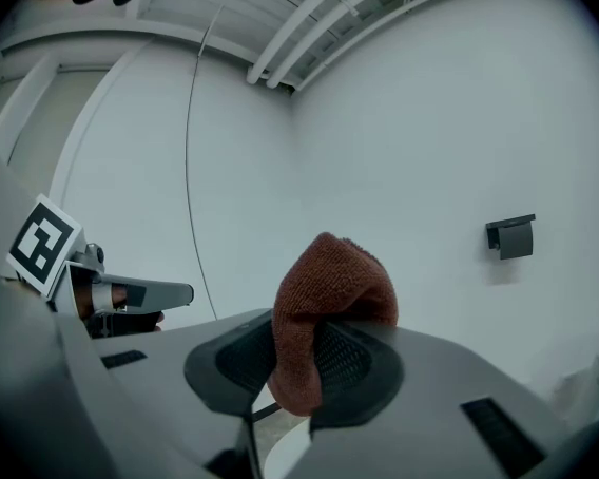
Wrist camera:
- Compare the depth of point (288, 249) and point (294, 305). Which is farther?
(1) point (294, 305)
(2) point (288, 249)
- (2)
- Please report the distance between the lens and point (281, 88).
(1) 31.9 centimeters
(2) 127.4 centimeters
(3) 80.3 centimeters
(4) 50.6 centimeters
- (2)
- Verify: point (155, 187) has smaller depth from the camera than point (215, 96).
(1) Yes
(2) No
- (1)
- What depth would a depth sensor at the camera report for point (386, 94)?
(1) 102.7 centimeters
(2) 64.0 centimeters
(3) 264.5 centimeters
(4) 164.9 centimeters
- (2)
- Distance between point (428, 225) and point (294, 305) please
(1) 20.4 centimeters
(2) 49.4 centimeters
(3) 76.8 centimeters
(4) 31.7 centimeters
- (3)
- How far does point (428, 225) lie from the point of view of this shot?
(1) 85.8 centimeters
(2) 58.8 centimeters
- (2)
